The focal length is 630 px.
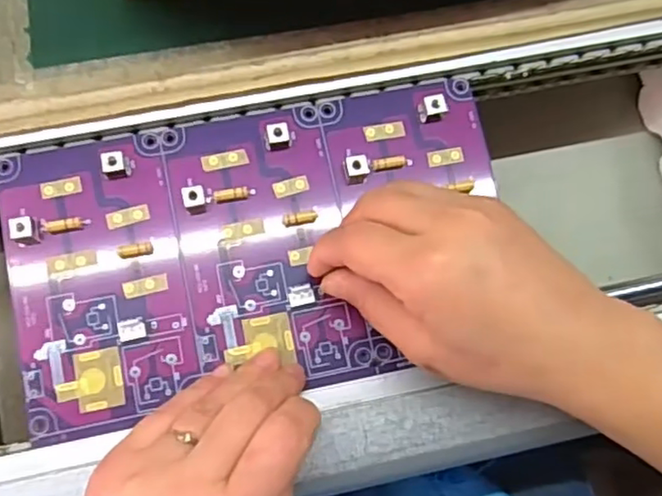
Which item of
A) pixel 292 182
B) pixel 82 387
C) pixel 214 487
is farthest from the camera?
pixel 292 182

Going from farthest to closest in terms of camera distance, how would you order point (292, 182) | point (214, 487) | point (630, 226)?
1. point (630, 226)
2. point (292, 182)
3. point (214, 487)

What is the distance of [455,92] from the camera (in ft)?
1.136

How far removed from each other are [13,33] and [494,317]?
10.70 inches

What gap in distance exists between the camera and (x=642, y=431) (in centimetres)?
25.8

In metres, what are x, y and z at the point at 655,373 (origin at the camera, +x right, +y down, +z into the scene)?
(0.127, 0.050, 0.252)

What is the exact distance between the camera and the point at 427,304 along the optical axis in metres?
0.248

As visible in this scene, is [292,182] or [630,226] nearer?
[292,182]

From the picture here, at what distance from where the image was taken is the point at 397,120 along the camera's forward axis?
1.113 feet

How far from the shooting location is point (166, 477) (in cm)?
23.5

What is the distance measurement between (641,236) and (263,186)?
1.014ft

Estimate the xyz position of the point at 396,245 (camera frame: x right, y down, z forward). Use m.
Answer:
(0.026, -0.001, 0.249)

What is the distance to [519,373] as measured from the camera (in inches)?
9.90

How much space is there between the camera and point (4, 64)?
311 mm

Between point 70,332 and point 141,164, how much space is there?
9.2 cm

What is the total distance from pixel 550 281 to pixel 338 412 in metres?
0.113

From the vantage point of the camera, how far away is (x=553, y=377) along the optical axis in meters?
0.252

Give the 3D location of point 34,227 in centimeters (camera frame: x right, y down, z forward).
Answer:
(-14.6, -1.0, 30.3)

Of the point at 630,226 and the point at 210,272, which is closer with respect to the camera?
the point at 210,272

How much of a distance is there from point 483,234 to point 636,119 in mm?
304

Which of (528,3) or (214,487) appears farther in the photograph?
(528,3)

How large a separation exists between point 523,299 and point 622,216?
290mm

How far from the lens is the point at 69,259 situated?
307 mm
